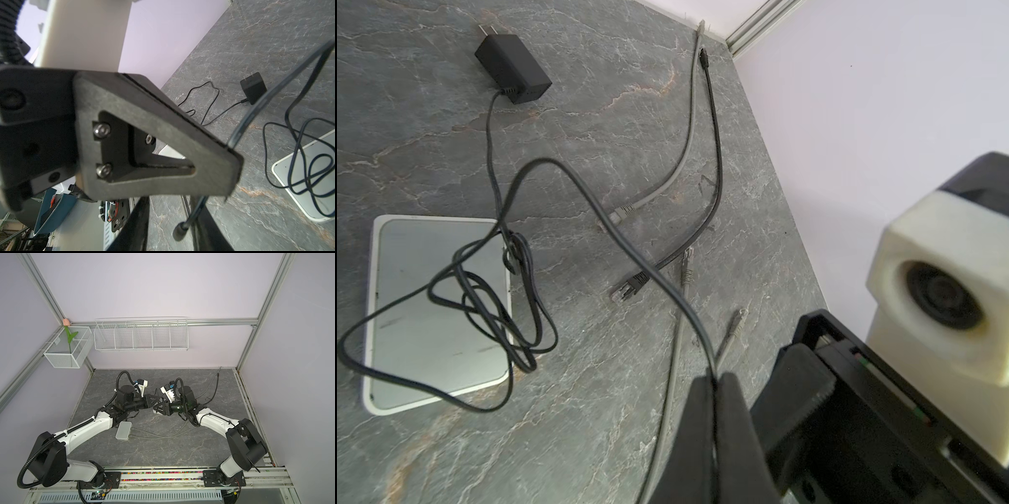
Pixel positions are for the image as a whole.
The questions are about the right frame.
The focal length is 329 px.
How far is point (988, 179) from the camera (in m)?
0.082
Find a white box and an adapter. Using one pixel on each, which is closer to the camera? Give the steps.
White box: at (401, 341), depth ~ 19.0 cm
Adapter: at (512, 68), depth ~ 28.5 cm
Comparison: 19.0 < 28.5
Answer: white box
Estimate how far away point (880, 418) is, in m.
0.110
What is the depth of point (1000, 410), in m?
0.092
